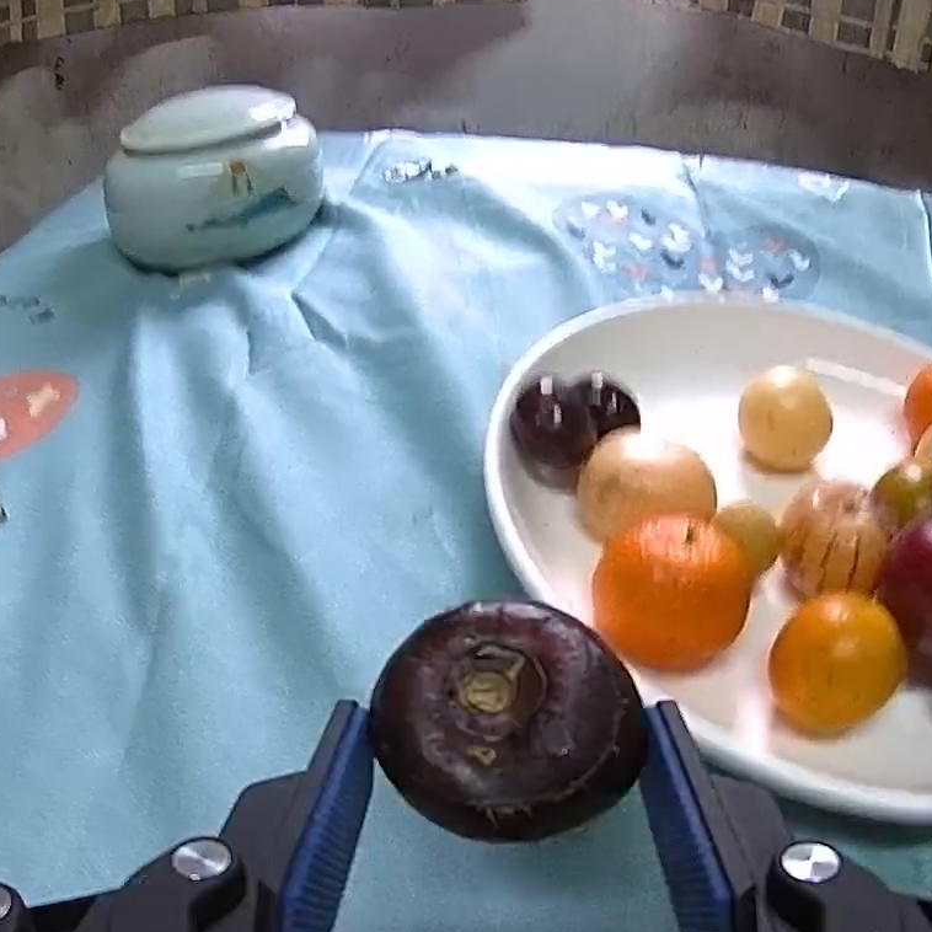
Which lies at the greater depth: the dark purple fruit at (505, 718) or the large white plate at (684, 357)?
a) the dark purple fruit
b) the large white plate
b)
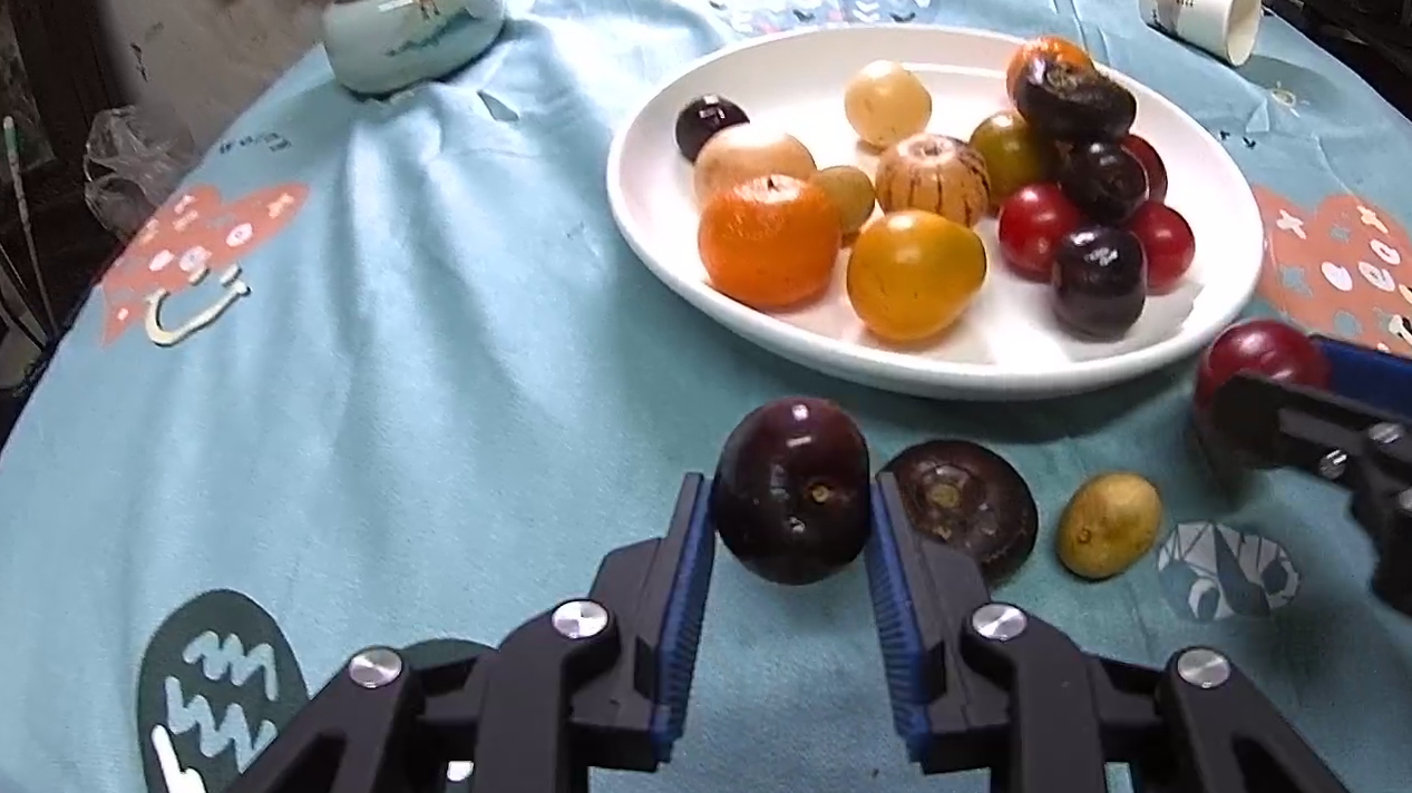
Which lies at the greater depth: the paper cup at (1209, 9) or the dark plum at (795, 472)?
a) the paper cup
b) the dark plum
a)
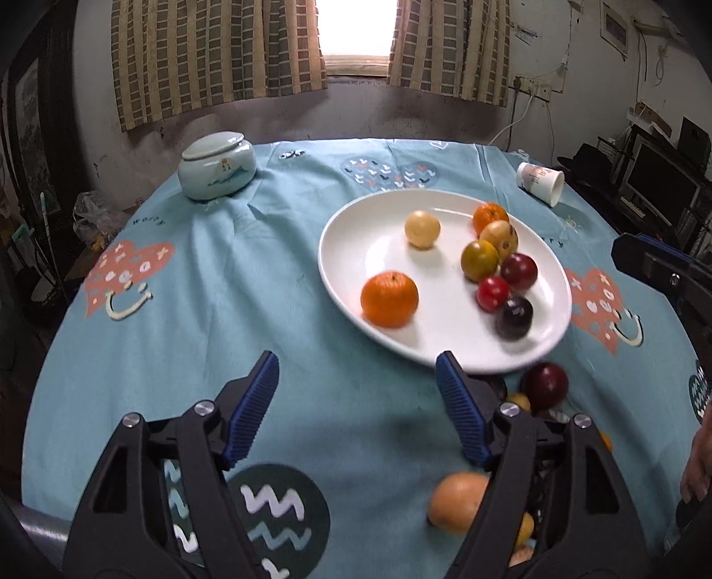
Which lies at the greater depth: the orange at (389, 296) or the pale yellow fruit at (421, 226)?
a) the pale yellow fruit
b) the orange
a)
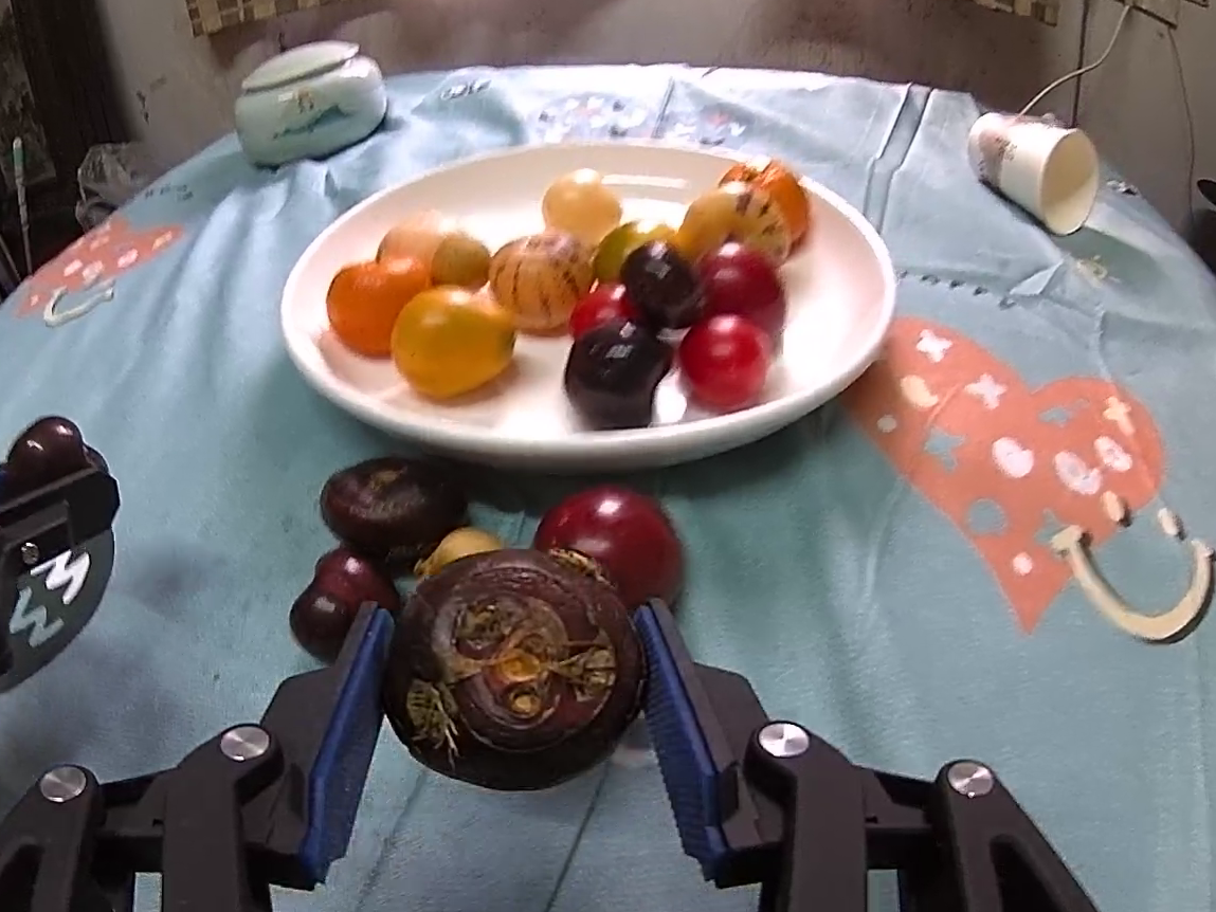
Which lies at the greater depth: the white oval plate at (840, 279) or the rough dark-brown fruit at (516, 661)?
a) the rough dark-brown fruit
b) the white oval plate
b)
